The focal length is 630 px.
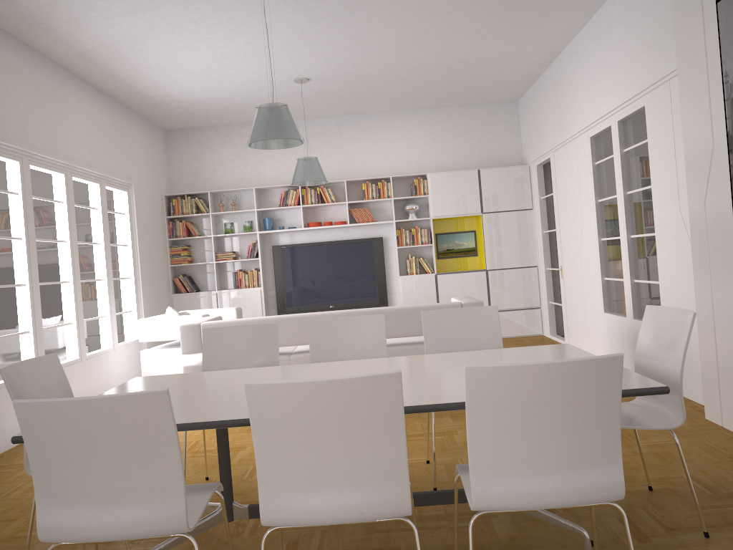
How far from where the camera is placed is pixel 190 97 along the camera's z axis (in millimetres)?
7962

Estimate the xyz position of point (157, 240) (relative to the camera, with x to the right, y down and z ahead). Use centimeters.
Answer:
(-293, -30, 888)

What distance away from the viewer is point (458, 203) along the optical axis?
922 centimetres

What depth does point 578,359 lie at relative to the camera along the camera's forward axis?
1848mm

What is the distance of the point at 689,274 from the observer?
4.75 m

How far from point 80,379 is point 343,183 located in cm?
470

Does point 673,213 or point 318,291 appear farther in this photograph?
point 318,291

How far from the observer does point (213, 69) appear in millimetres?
6954

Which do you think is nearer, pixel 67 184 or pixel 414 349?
pixel 414 349

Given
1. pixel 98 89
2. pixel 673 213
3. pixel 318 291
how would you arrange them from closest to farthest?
pixel 673 213 < pixel 98 89 < pixel 318 291

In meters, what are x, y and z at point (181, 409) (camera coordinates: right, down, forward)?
(-0.75, 0.60, 2.57)

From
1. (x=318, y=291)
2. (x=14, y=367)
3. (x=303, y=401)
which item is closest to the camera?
(x=303, y=401)

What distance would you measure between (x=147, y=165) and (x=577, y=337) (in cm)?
609

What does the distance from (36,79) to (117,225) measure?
2.15 m

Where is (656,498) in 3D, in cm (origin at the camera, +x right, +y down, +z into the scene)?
(141, 115, 308)

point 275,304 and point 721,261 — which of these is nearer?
point 721,261

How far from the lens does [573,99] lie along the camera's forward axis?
706 cm

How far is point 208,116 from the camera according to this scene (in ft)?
29.6

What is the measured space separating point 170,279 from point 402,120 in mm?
4187

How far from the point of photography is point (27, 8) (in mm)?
5079

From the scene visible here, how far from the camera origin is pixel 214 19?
5606 mm

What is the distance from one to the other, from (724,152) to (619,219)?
2.18 metres

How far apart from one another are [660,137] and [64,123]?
5.58m
